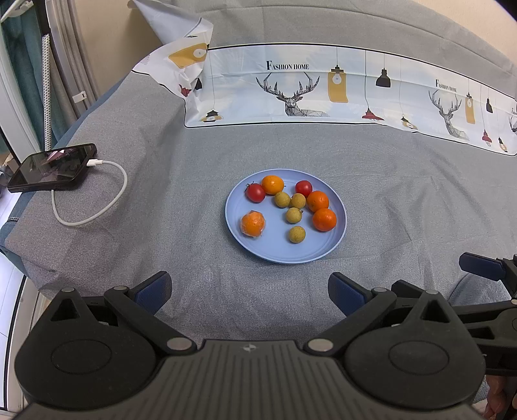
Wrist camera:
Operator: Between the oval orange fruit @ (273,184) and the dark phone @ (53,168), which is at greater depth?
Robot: The oval orange fruit.
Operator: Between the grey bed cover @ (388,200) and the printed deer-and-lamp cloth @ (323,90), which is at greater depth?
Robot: The printed deer-and-lamp cloth.
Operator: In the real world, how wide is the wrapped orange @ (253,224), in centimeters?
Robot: 3.6 cm.
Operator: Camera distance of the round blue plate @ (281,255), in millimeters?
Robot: 341 mm.
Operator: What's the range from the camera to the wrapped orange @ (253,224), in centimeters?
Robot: 34.1 cm.
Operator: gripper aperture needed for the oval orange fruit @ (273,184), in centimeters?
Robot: 3.7 cm.
